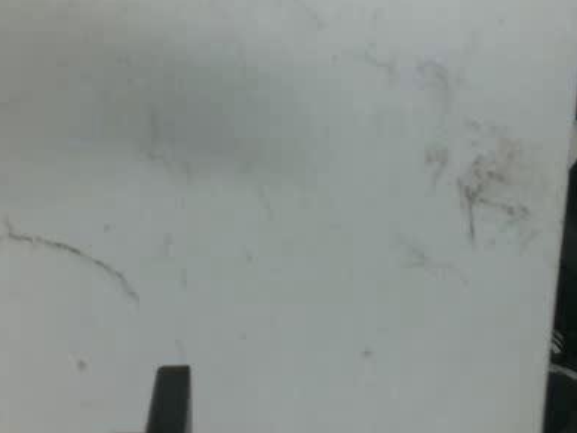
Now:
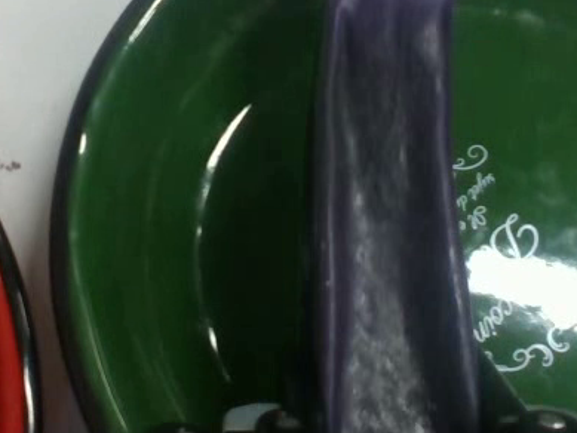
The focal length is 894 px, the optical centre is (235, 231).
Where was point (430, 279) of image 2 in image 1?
out of view
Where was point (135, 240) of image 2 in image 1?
out of view
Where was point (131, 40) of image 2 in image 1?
out of view
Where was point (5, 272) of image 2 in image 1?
out of view
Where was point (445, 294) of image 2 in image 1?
out of view
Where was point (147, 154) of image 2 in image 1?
out of view
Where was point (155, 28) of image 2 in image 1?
out of view
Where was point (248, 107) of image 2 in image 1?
out of view
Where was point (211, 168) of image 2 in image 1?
out of view
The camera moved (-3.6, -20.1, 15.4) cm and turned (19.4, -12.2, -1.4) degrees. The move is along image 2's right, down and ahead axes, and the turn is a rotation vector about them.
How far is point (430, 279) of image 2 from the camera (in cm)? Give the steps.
Match in image 1: out of view, so can't triangulate
Depth ≈ 16.6 cm
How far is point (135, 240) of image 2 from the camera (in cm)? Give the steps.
Match in image 1: out of view, so can't triangulate
Depth ≈ 22.9 cm
